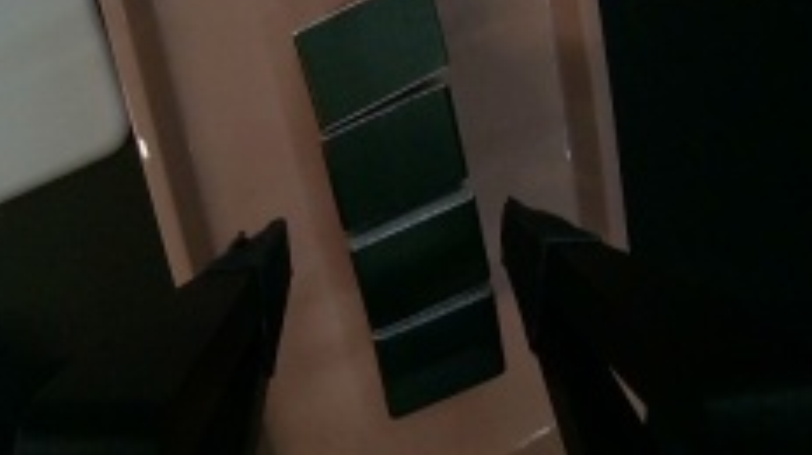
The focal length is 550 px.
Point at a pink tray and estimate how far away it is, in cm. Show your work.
Pixel: (201, 148)
Endpoints: (150, 184), (611, 118)
Size in the image = √((611 − 150)² + (184 − 118)²) = 466 px
True size ≈ 16.0 cm
Distance from the camera = focal length × true size / size in the image = 550 × 16.0 / 466 = 18.9 cm
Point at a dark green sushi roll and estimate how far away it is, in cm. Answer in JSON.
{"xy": [397, 148], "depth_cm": 15.0}
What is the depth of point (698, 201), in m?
0.215
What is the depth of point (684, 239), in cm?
21.7
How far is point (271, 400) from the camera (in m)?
0.200
